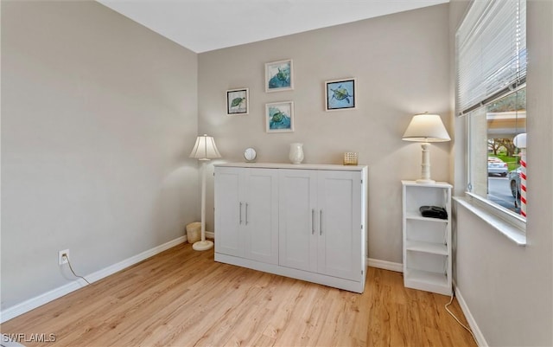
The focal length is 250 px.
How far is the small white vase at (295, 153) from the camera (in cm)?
276.9
